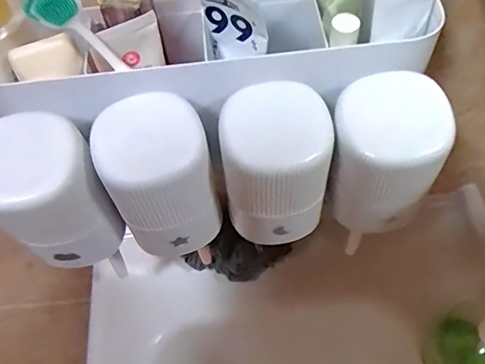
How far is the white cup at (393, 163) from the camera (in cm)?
32.5
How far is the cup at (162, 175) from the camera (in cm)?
32.3
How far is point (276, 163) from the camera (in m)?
0.292
